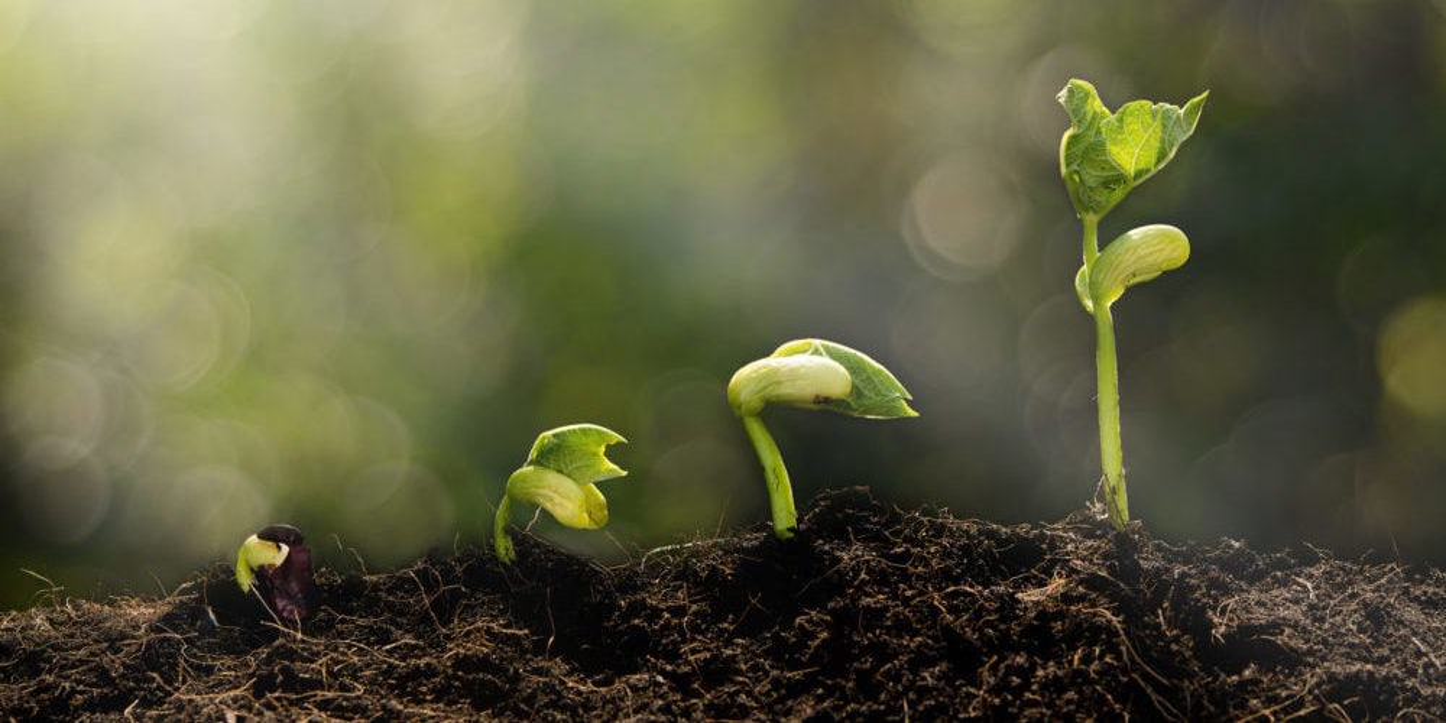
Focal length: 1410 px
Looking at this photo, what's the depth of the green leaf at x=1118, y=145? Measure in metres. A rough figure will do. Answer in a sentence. From the viewpoint of this photo, the green leaf at x=1118, y=145 is 0.23 meters away.
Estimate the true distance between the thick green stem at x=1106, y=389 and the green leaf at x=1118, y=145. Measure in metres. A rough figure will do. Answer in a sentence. A string stretched from the thick green stem at x=1106, y=389 to the green leaf at x=1118, y=145 would measure 0.04 meters.
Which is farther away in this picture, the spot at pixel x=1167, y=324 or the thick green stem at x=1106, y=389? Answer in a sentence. From the camera's viewpoint, the farther of the spot at pixel x=1167, y=324 and the thick green stem at x=1106, y=389 is the spot at pixel x=1167, y=324.
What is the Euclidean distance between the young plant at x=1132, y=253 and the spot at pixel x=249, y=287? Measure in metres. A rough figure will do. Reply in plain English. Straight-line distance, the young plant at x=1132, y=253 to the spot at pixel x=249, y=287: 0.19 meters.
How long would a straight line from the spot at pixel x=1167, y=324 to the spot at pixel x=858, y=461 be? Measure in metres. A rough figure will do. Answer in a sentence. The distance from the spot at pixel x=1167, y=324 to the spot at pixel x=858, y=461 is 0.07 meters.
